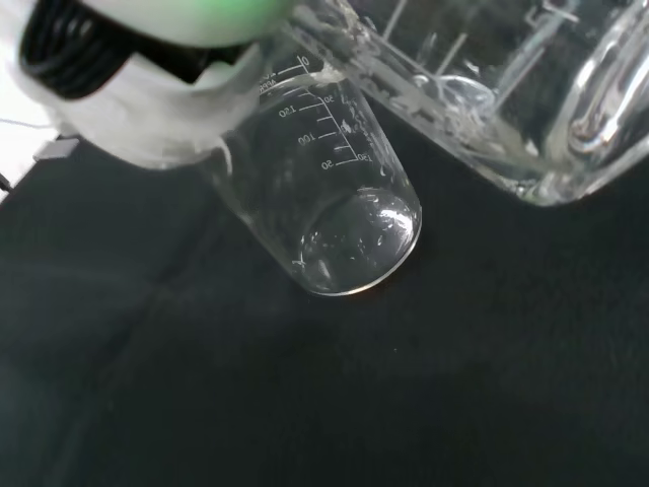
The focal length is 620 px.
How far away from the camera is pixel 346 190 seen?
225 mm

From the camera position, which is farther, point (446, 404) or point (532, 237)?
point (532, 237)

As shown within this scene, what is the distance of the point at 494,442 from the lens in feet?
0.617

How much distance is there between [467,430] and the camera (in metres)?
0.194

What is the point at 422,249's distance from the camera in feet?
0.818

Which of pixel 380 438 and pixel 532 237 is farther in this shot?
pixel 532 237

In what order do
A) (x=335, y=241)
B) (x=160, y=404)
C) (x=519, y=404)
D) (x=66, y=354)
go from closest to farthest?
(x=519, y=404)
(x=335, y=241)
(x=160, y=404)
(x=66, y=354)

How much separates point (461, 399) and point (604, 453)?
45 millimetres

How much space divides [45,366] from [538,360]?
9.48 inches

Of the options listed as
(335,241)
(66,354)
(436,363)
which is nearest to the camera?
(436,363)

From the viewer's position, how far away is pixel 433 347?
0.717ft

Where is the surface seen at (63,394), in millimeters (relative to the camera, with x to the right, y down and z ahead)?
(-125, 71, 295)

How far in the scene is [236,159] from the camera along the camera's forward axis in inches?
7.99

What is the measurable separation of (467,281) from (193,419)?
0.121 meters

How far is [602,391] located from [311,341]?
107 millimetres

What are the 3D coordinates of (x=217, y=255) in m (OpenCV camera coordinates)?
(-0.055, 0.005, 0.309)

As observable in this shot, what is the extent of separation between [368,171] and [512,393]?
91 mm

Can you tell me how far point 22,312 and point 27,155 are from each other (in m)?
0.203

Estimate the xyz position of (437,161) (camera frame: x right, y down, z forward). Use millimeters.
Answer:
(49, -37, 278)

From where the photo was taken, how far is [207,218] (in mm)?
334

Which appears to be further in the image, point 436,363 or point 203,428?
point 203,428

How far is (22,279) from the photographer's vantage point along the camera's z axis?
1.252 feet

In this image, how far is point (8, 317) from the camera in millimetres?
362
